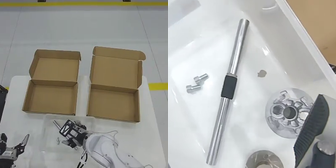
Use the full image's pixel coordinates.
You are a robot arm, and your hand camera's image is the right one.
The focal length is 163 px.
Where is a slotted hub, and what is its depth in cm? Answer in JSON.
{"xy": [285, 114], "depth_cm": 23.7}
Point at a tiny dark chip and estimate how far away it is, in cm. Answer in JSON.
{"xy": [261, 74], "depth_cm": 24.9}
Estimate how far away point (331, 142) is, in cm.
8.2
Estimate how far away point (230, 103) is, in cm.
25.1
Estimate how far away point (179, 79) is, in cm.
26.5
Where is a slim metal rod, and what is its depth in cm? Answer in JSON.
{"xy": [228, 91], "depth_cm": 23.7}
